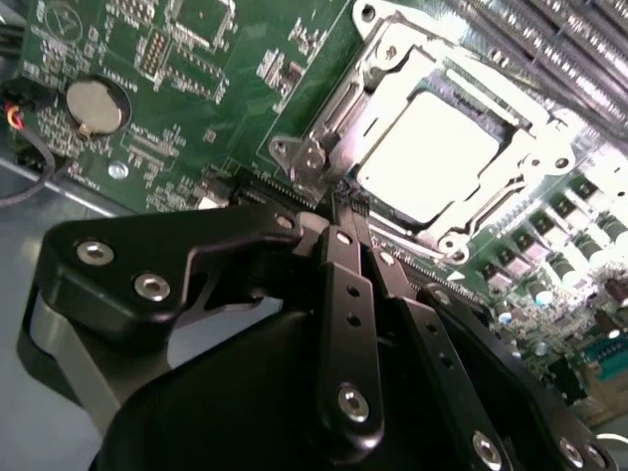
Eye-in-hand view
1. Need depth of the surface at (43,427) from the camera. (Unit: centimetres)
around 25.4 cm
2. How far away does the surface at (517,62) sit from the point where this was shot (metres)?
around 0.131 m
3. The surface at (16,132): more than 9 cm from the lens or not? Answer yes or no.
yes
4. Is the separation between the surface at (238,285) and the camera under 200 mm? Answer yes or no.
yes
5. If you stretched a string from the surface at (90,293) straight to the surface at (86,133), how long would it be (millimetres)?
around 105 mm
